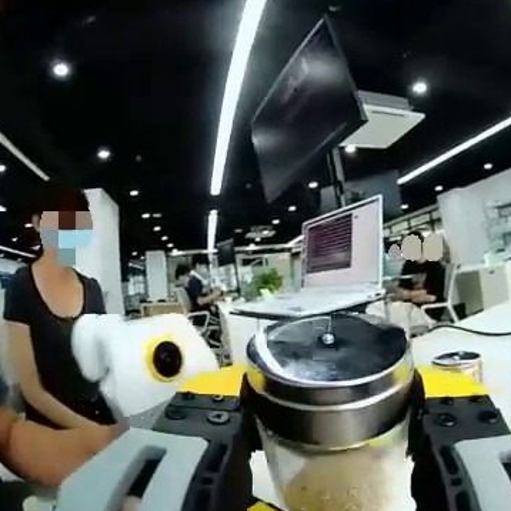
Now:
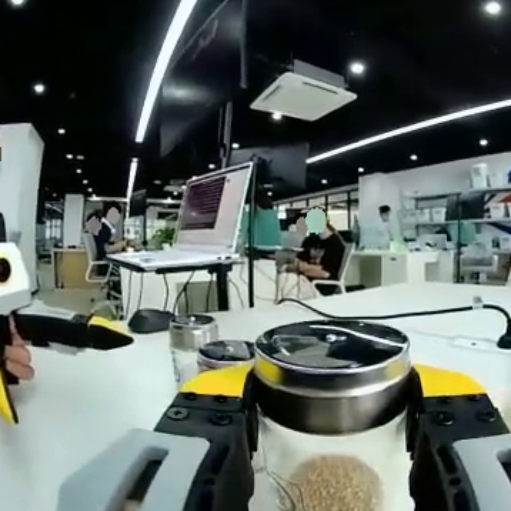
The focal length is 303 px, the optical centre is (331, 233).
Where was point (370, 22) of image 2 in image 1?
[420, 39]
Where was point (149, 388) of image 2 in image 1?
hidden
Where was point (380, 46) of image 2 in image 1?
[433, 62]
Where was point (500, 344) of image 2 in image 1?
out of view
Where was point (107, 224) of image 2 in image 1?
[197, 276]
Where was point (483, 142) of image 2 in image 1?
out of view
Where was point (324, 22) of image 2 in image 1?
[377, 47]
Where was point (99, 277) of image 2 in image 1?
[196, 327]
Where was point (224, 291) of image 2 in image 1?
hidden
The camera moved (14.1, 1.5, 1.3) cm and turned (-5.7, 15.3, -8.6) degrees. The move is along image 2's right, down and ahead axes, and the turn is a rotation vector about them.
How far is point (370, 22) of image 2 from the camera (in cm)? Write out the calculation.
Match in image 1: (420, 39)
Lens distortion: too large to triangulate
Estimated depth ≈ 236.7 cm
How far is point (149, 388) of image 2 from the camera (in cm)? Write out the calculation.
Match in image 1: hidden, so can't triangulate
Estimated depth ≈ 24.1 cm
